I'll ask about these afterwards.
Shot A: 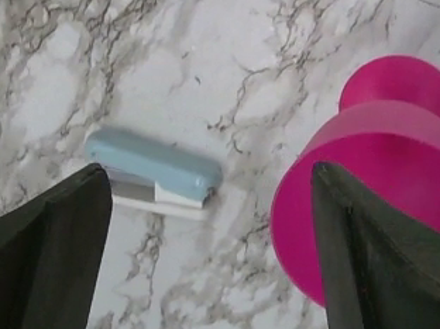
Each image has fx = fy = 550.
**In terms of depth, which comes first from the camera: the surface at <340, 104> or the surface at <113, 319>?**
The surface at <340, 104>.

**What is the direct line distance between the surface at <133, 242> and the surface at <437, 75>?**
Roughly 27 centimeters.

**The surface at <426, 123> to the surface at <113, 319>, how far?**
Roughly 37 centimeters.

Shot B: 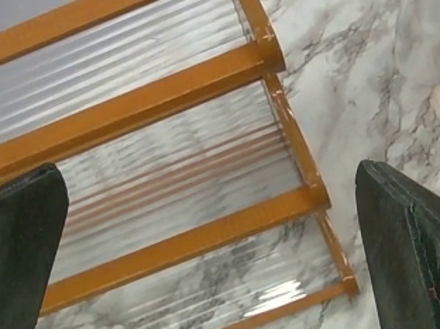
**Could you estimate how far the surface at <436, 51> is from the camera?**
Roughly 47 centimeters.

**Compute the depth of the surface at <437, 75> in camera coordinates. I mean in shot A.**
Roughly 34 centimeters.

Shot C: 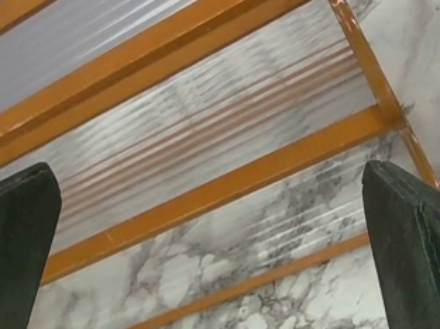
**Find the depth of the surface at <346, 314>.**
Roughly 50 centimeters.

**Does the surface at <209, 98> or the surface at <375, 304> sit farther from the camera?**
The surface at <209, 98>.

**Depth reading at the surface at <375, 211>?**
Roughly 14 centimeters.

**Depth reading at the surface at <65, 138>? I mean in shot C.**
Roughly 72 centimeters.

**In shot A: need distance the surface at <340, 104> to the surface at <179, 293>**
Roughly 21 centimeters.

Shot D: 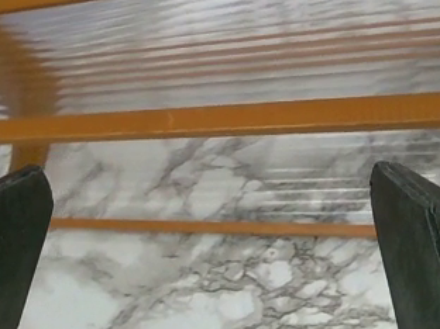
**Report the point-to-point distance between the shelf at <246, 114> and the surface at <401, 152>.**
Roughly 18 centimeters.

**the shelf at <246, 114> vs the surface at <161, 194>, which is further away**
The surface at <161, 194>.

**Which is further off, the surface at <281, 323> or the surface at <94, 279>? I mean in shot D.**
The surface at <94, 279>.

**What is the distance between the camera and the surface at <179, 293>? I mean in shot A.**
Roughly 47 centimeters.

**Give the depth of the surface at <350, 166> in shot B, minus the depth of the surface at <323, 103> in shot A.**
21 centimeters.

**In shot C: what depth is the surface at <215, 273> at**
Roughly 57 centimeters.

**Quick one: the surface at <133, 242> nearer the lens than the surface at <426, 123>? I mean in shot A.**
No.

